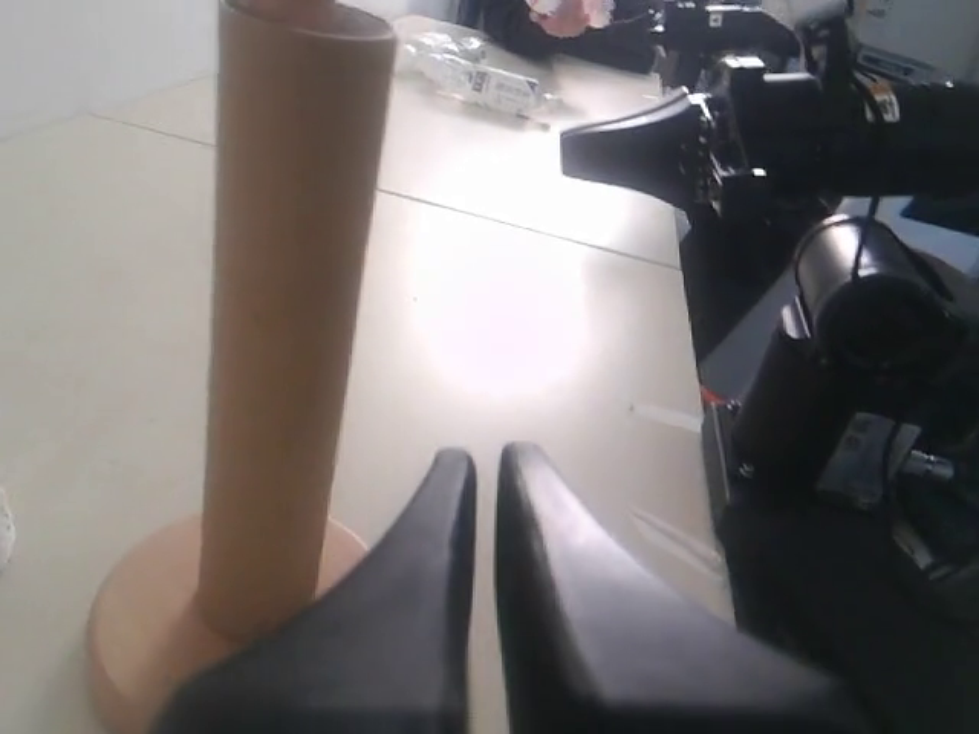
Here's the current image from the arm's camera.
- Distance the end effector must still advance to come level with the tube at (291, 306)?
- 12.0 centimetres
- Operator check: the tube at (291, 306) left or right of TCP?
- left
